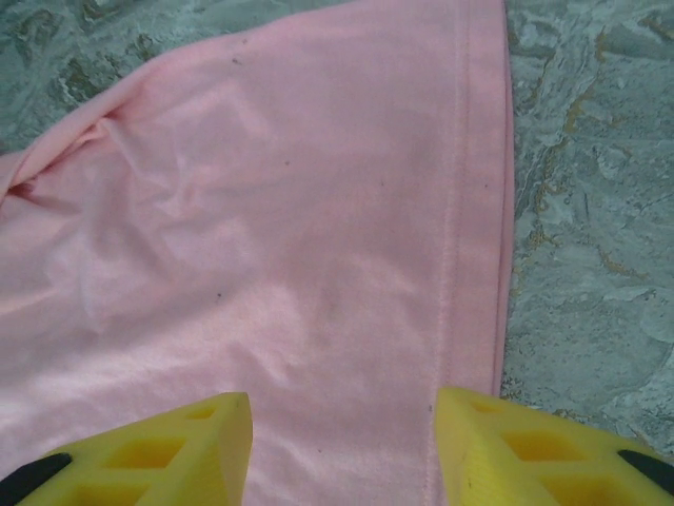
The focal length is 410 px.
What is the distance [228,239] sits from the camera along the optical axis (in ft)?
0.730

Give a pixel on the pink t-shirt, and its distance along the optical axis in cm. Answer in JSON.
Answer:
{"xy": [294, 211], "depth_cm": 21.1}

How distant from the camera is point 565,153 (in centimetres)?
17.0

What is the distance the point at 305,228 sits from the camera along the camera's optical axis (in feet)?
0.679

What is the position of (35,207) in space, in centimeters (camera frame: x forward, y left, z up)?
(28.6, 21.3, 3.3)

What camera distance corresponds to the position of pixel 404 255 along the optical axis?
18.7 cm

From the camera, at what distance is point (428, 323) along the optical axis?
0.178 meters

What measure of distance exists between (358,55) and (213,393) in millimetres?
189

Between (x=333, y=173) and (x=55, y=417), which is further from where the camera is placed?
(x=55, y=417)

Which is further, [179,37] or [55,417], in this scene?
[179,37]

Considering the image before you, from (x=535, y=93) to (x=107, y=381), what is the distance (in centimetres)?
26.6

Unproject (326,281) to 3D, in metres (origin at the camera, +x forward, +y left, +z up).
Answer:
(0.198, 0.005, -0.014)

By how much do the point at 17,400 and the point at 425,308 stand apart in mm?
260

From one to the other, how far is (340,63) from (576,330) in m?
0.169

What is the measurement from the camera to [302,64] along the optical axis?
0.737ft

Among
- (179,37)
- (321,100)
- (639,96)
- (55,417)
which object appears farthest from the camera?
(179,37)

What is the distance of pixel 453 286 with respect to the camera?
0.579ft

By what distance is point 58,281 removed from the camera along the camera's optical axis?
0.863 feet
